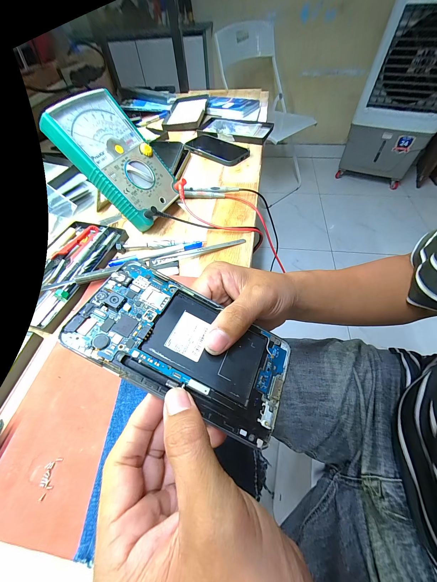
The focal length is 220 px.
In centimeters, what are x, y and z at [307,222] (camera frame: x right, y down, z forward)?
(64.1, -49.3, 157.2)

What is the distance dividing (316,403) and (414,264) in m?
0.234

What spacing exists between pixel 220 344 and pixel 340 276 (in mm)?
178

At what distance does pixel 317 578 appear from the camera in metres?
0.262

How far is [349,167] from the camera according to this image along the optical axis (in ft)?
5.349

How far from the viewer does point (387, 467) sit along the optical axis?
261mm

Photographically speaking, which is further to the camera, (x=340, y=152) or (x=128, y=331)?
(x=340, y=152)

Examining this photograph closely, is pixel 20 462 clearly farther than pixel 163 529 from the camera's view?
Yes

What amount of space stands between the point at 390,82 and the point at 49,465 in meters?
2.065

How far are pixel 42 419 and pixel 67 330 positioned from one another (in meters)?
0.124

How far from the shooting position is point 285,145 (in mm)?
1996

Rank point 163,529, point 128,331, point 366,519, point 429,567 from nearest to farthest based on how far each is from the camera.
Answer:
point 163,529 < point 128,331 < point 429,567 < point 366,519

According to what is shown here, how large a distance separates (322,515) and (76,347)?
40.8cm

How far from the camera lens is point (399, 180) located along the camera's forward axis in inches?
64.01

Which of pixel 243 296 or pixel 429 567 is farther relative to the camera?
pixel 429 567

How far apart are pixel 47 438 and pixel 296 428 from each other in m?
0.310

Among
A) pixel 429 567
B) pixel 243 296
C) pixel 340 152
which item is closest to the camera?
pixel 243 296

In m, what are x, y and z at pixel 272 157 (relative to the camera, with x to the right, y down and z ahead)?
(0.505, -1.256, 2.049)

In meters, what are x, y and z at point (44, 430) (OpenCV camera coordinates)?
(-0.152, 0.121, 0.190)

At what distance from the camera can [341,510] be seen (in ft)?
0.970

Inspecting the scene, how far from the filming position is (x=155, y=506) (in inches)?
4.33

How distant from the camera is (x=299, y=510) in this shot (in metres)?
0.358

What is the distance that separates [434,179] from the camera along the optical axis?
162.0 centimetres
